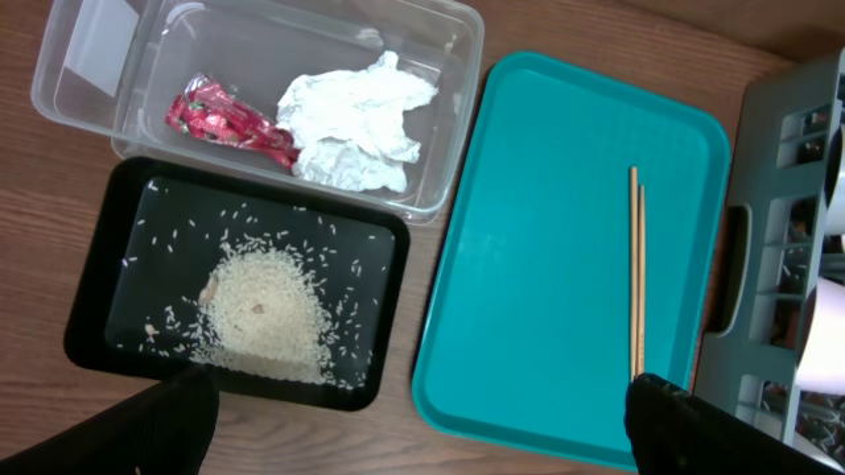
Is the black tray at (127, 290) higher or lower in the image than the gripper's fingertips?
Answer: Higher.
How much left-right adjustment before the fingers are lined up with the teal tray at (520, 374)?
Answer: Right 4.1 inches.
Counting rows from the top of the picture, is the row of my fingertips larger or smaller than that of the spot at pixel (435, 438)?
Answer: Smaller.
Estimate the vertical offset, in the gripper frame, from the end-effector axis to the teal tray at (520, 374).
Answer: Down 10.2 inches.
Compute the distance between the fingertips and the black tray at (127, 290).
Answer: 16.2 inches.
